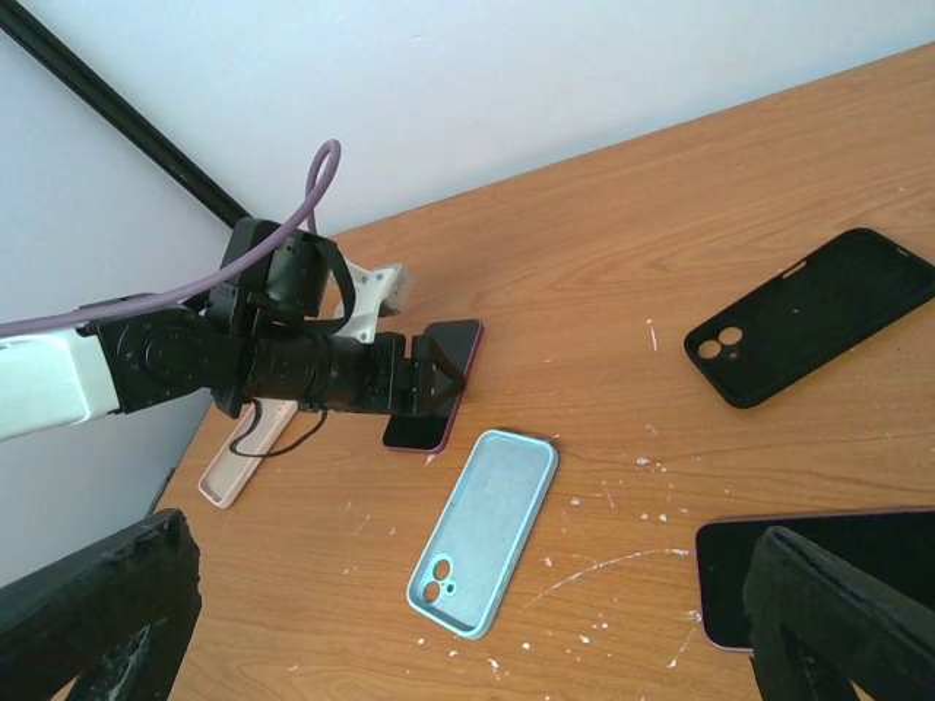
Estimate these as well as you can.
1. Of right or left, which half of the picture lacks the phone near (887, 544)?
left
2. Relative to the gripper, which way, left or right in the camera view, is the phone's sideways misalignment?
right
